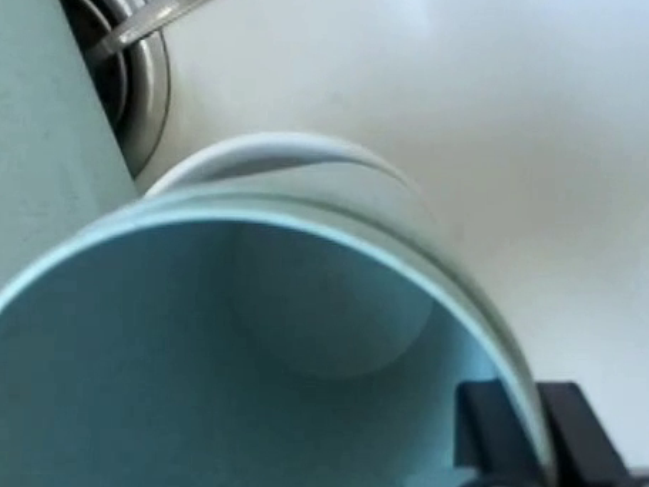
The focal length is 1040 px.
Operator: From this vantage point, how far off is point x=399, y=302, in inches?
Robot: 9.9 inches
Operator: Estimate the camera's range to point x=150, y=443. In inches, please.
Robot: 8.2 inches
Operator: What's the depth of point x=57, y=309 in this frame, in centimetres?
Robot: 18.1 centimetres
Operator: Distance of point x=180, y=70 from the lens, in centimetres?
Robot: 42.2 centimetres
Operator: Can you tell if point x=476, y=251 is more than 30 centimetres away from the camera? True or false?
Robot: true
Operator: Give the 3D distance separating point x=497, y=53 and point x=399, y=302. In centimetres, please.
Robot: 18.2 centimetres
